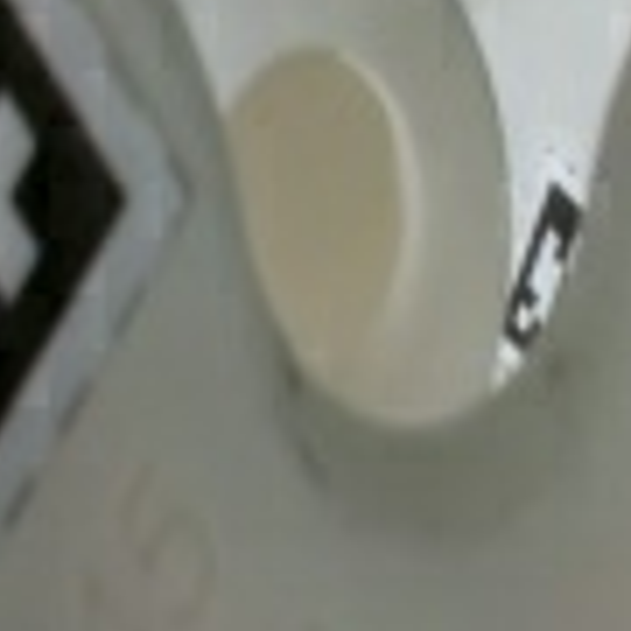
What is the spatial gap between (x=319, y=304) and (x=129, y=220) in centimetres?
5.3

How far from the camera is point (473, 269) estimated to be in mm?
119

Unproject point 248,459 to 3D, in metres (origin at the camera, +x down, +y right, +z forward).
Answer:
(0.005, -0.004, 0.068)

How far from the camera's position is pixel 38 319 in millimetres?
66

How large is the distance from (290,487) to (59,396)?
0.56 inches

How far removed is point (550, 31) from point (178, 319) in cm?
15.9

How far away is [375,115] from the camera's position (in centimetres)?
11.4

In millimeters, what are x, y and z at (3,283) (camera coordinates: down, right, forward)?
(-1, -18, 65)

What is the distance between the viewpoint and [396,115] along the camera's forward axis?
0.114 metres

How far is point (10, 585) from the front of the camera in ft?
0.226

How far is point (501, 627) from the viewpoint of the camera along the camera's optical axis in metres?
0.071

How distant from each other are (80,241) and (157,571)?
13mm

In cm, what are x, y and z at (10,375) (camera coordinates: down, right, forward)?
(0.2, -1.8, 6.6)

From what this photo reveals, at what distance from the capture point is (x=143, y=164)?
0.211ft

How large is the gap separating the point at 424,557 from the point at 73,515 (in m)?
0.022

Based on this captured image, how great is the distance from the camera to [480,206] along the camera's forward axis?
0.389 feet

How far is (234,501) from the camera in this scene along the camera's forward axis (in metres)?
0.069
